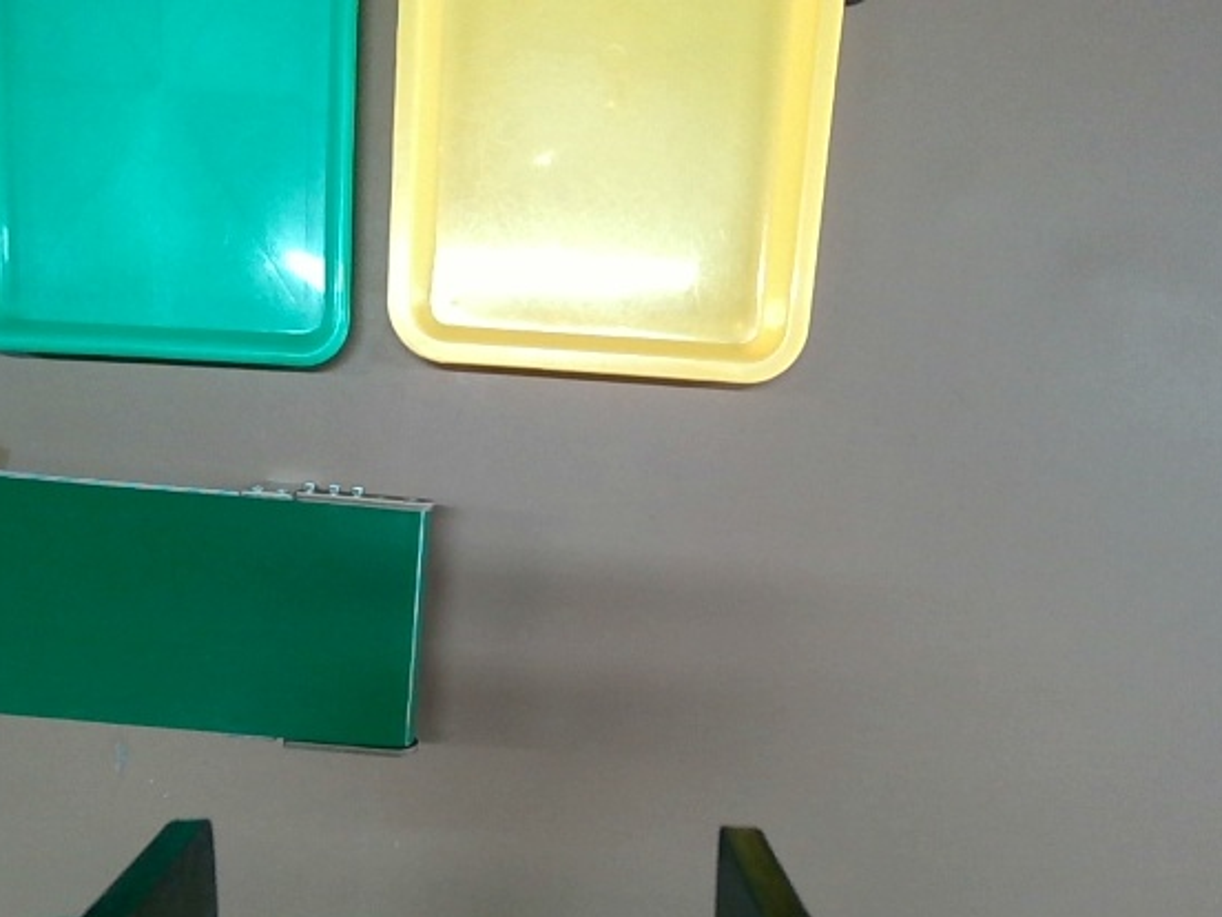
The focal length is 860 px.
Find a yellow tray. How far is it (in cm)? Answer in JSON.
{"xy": [609, 176], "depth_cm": 54.5}
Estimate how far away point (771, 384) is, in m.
0.567
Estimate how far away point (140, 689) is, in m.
0.523
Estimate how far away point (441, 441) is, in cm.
57.2
